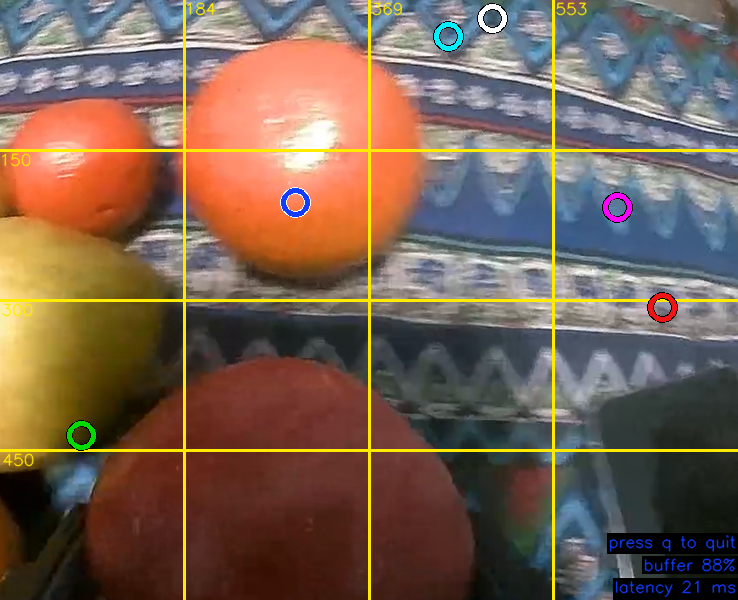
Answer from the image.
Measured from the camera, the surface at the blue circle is 12 cm away.
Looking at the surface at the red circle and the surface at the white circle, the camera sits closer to the surface at the red circle.
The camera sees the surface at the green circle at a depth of 11 cm.
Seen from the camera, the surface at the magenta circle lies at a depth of 19 cm.
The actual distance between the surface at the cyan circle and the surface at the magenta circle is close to 9 cm.
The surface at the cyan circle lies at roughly 20 cm from the camera.
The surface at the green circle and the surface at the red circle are 19 cm apart.
